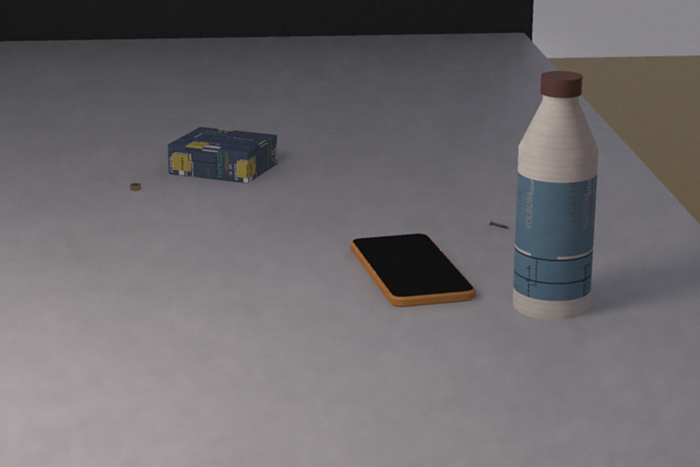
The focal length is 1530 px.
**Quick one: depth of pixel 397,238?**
It's about 1.29 m away.

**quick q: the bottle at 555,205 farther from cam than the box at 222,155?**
no

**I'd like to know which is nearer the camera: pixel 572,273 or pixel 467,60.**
Should be pixel 572,273.

